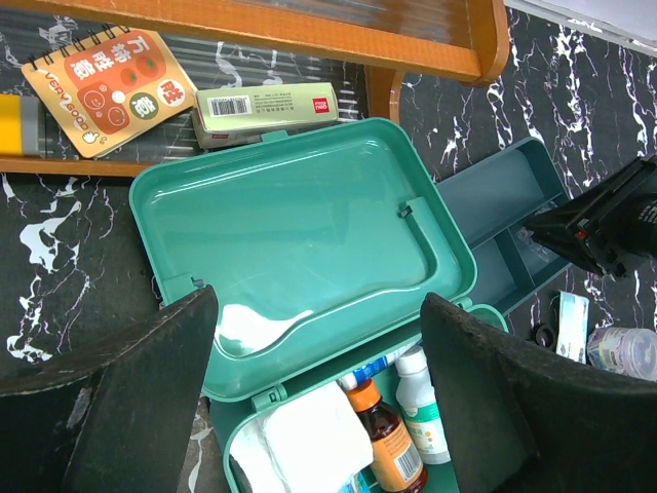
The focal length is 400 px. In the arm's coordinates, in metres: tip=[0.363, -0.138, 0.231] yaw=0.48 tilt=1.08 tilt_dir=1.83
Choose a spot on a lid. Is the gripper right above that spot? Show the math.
Lid: pixel (320, 233)
Going straight down, the gripper lands at: (245, 307)
Offset right in the image ≈ 0.056 m
Offset up in the image ≈ 0.055 m
Image right, in the arm's axes = (cos(yaw), sin(yaw)) = (cos(0.48), sin(0.48)) = (0.887, 0.462)
Image up, in the arm's axes = (-sin(yaw), cos(yaw)) = (-0.462, 0.887)
Move = offset right × image right + offset up × image up = 0.056 × (0.887, 0.462) + 0.055 × (-0.462, 0.887) = (0.024, 0.075) m
Goal = tip + move = (0.363, -0.138) + (0.024, 0.075) = (0.387, -0.063) m
Distance to move = √(0.024² + 0.075²) = 0.079 m
Lined up (within 0.02 m)? 0.079 ≥ 0.02, so no
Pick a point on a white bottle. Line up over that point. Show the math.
White bottle: pixel (416, 397)
Going straight down, the gripper lands at: (245, 307)
Offset right in the image ≈ 0.165 m
Offset up in the image ≈ -0.076 m
Image right, in the arm's axes = (cos(yaw), sin(yaw)) = (cos(0.48), sin(0.48)) = (0.887, 0.462)
Image up, in the arm's axes = (-sin(yaw), cos(yaw)) = (-0.462, 0.887)
Move = offset right × image right + offset up × image up = 0.165 × (0.887, 0.462) + (-0.076) × (-0.462, 0.887) = (0.181, 0.009) m
Goal = tip + move = (0.363, -0.138) + (0.181, 0.009) = (0.544, -0.129) m
Distance to move = √(0.181² + 0.009²) = 0.181 m
Lined up to begin with (within 0.02 m)? 0.181 ≥ 0.02, so no
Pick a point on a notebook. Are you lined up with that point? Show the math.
Notebook: pixel (108, 86)
Going straight down, the gripper lands at: (245, 307)
Offset right in the image ≈ -0.103 m
Offset up in the image ≈ 0.172 m
Image right, in the arm's axes = (cos(yaw), sin(yaw)) = (cos(0.48), sin(0.48)) = (0.887, 0.462)
Image up, in the arm's axes = (-sin(yaw), cos(yaw)) = (-0.462, 0.887)
Move = offset right × image right + offset up × image up = -0.103 × (0.887, 0.462) + 0.172 × (-0.462, 0.887) = (-0.171, 0.105) m
Goal = tip + move = (0.363, -0.138) + (-0.171, 0.105) = (0.192, -0.033) m
Distance to move = √((-0.171)² + 0.105²) = 0.201 m
Lined up (within 0.02 m)? 0.201 ≥ 0.02, so no
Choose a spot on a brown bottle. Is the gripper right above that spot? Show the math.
Brown bottle: pixel (397, 467)
Going straight down, the gripper lands at: (245, 307)
Offset right in the image ≈ 0.141 m
Offset up in the image ≈ -0.129 m
Image right, in the arm's axes = (cos(yaw), sin(yaw)) = (cos(0.48), sin(0.48)) = (0.887, 0.462)
Image up, in the arm's axes = (-sin(yaw), cos(yaw)) = (-0.462, 0.887)
Move = offset right × image right + offset up × image up = 0.141 × (0.887, 0.462) + (-0.129) × (-0.462, 0.887) = (0.185, -0.049) m
Goal = tip + move = (0.363, -0.138) + (0.185, -0.049) = (0.548, -0.187) m
Distance to move = √(0.185² + (-0.049)²) = 0.191 m
Lined up (within 0.02 m)? 0.191 ≥ 0.02, so no
